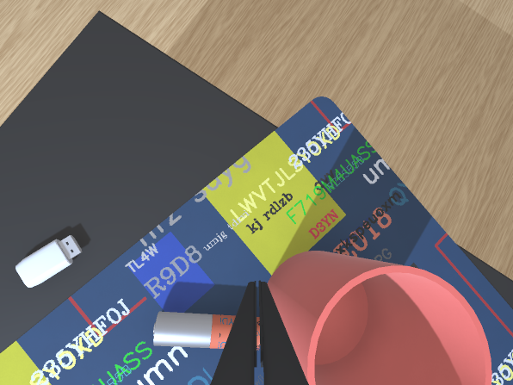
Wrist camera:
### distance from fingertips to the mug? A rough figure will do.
14cm.

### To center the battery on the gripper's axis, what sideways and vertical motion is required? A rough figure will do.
4cm left, 7cm down.

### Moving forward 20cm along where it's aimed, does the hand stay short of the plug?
No.

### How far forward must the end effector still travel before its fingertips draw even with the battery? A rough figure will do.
7cm.

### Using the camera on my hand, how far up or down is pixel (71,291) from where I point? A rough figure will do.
5cm down.

